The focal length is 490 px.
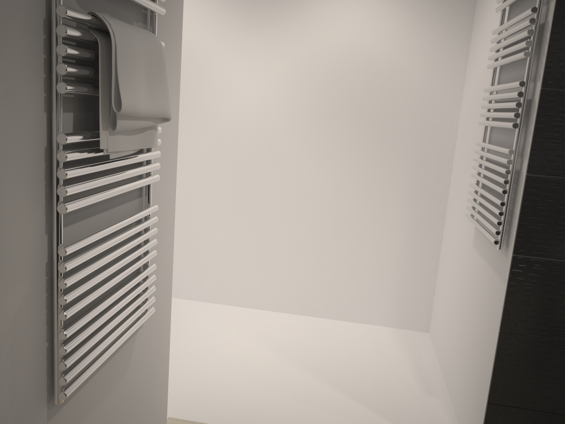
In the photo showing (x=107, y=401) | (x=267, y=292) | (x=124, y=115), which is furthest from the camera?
(x=267, y=292)

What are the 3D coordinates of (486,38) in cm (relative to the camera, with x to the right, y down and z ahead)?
(97, -75, 233)

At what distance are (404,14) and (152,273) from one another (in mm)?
2015

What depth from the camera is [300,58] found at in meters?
2.83

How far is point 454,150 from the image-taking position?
9.14 ft

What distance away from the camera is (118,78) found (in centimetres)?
102

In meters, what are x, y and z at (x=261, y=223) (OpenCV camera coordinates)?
(-0.13, 0.17, 3.03)

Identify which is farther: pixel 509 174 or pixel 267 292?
pixel 267 292

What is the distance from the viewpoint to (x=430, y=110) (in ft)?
9.09

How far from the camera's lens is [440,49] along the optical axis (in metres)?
2.71

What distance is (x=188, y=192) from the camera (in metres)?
3.07

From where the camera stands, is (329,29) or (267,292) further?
(267,292)

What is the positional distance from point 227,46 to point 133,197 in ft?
5.75

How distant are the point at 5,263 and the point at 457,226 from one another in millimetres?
2179

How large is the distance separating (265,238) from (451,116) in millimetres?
1306

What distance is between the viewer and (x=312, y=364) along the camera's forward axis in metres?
2.52

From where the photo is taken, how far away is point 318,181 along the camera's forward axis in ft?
9.62

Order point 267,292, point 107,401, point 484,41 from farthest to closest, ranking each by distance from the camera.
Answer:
1. point 267,292
2. point 484,41
3. point 107,401

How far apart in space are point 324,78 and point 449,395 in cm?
179

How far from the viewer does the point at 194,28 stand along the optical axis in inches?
114

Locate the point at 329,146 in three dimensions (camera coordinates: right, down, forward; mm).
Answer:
(278, -294, 2886)

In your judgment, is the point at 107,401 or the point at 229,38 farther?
the point at 229,38

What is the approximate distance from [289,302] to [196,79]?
4.90 feet
